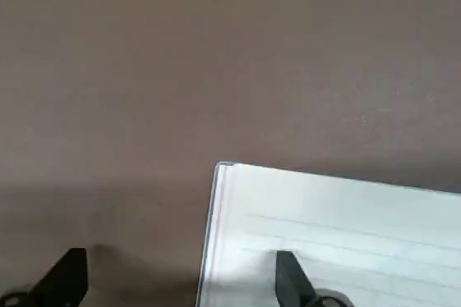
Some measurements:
(1) Aligning with the notebook. Lateral correction? Vertical correction in centimeters?
Solution: right: 8.6 cm, up: 1.2 cm
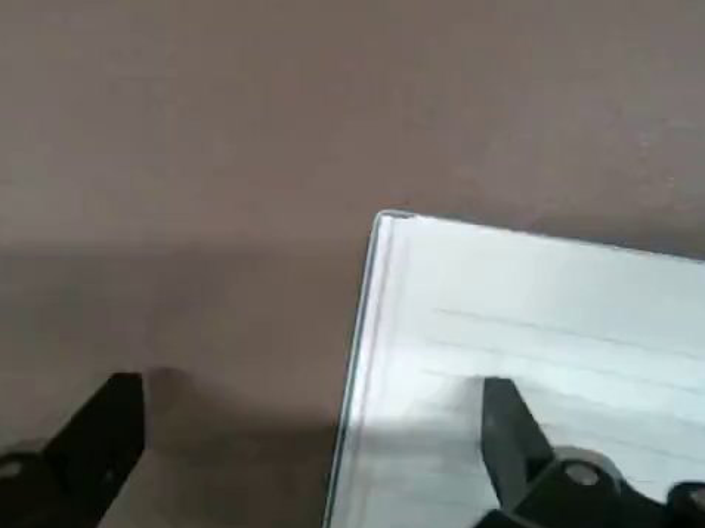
(2) Aligning with the notebook. Lateral correction? Vertical correction in centimeters?
Solution: right: 8.8 cm, up: 1.1 cm
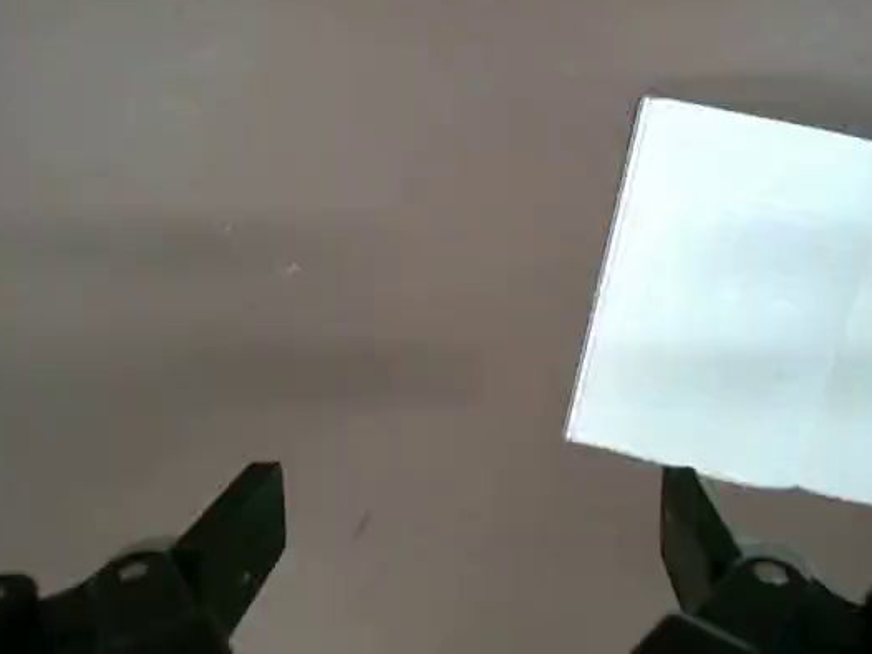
(3) Aligning with the page @ 736,249. Lateral correction? Vertical correction in centimeters?
Solution: right: 13.5 cm, up: 3.3 cm
